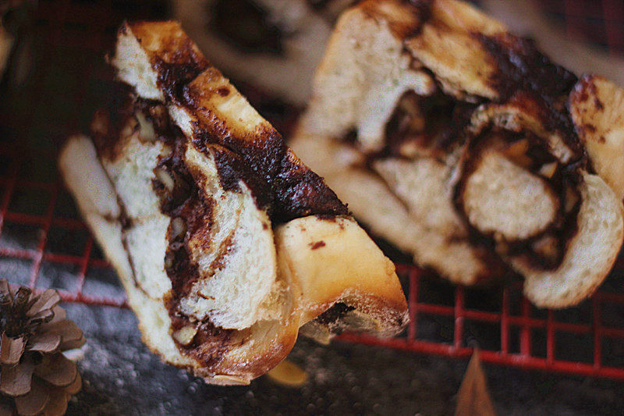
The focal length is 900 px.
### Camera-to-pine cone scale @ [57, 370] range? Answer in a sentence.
From the viewpoint of this photo, the pine cone scale @ [57, 370] is 296 mm away.

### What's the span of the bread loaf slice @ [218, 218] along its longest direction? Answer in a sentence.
The physical length of the bread loaf slice @ [218, 218] comes to roughly 112 mm.

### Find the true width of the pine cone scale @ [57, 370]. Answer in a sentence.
The physical width of the pine cone scale @ [57, 370] comes out to 11 mm.

